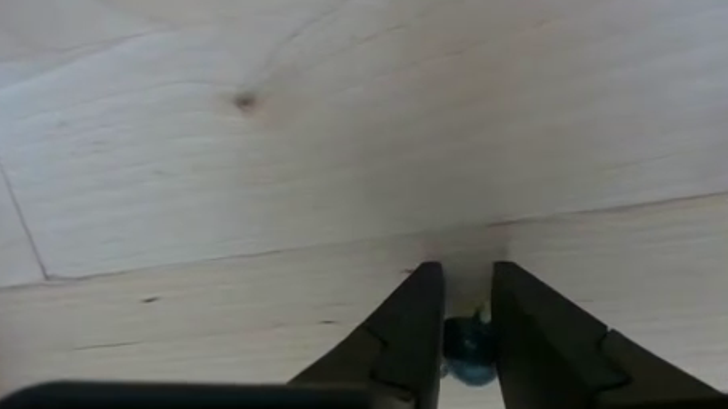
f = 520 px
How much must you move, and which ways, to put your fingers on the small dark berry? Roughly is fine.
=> 0cm left, then 1cm down, then 1cm back.
